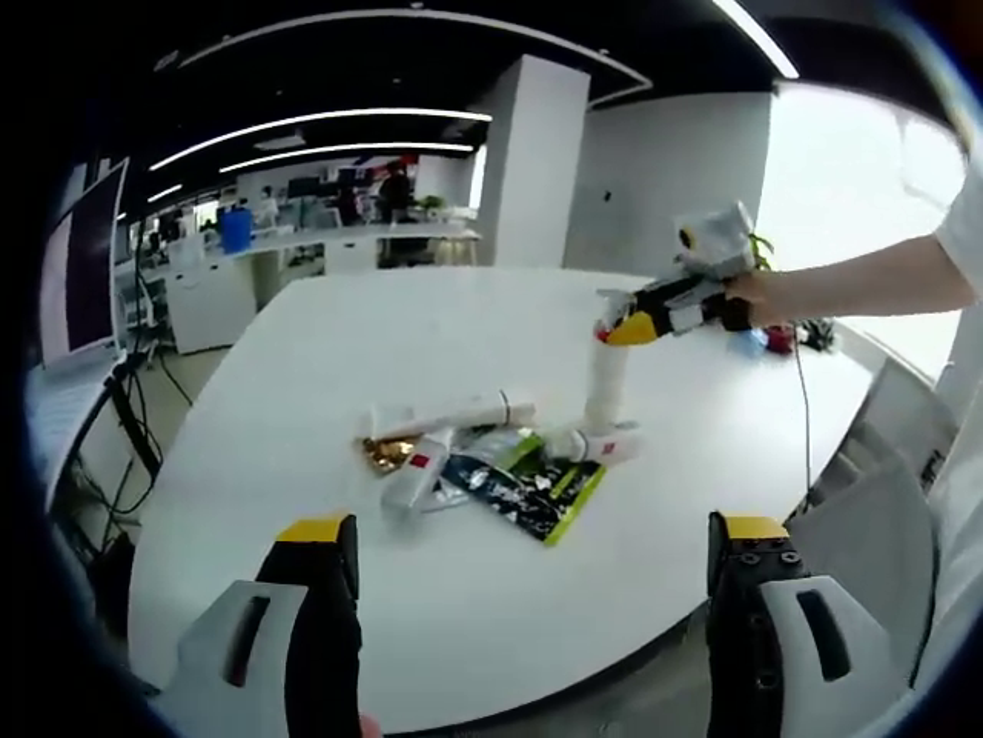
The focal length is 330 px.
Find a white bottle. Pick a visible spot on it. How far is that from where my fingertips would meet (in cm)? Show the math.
Where the fingertips would meet: at (517, 504), depth ≈ 12.4 cm
White bottle: at (496, 408), depth ≈ 35.9 cm
Forward = object depth − fingertip depth = 35.9 − 12.4 = 23.5 cm
Right of the fingertips ≈ -2.8 cm
Down from the fingertips ≈ -1.8 cm
Total distance = √(forward² + right² + down²) = √(23.5² + (-2.8)² + (-1.8)²) = 23.7 cm
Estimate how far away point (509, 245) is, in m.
2.687
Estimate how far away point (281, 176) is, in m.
3.388
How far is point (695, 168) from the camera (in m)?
1.954
